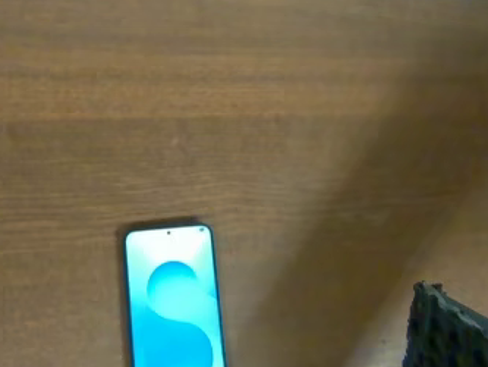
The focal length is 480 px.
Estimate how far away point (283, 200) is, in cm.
44.4
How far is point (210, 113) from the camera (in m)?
0.44
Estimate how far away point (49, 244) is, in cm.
37.6
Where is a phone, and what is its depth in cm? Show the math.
Pixel: (176, 325)
Opposite edges: (129, 321), (220, 314)
Size in the image = √((220 − 129)² + (321 − 314)²) = 91 px
True size ≈ 7.4 cm
Distance from the camera = focal length × true size ÷ size in the image = 480 × 7.4 ÷ 91 = 39.0 cm
